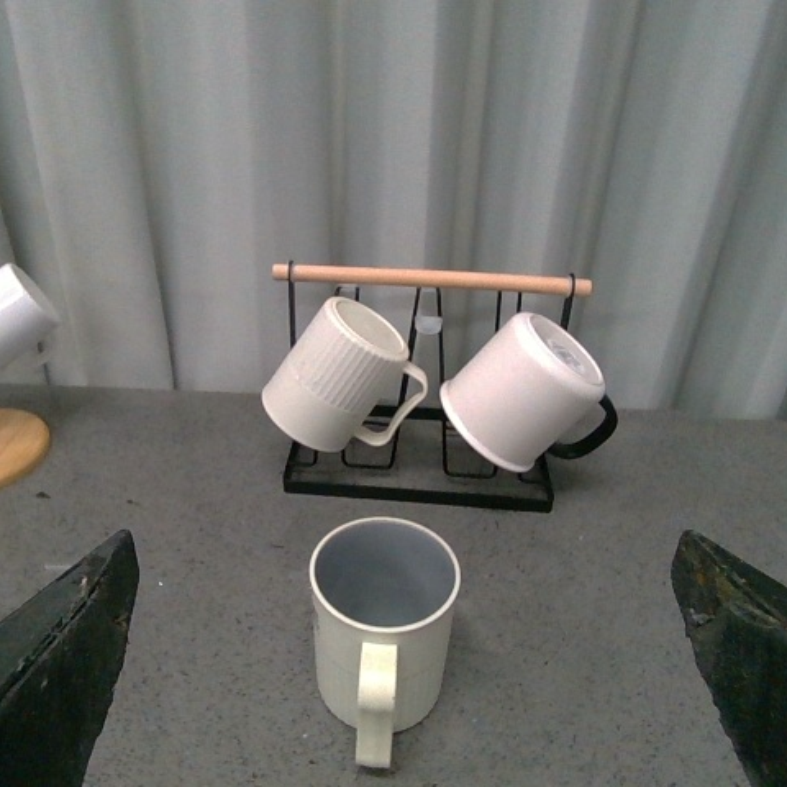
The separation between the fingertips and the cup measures 23.7 centimeters.
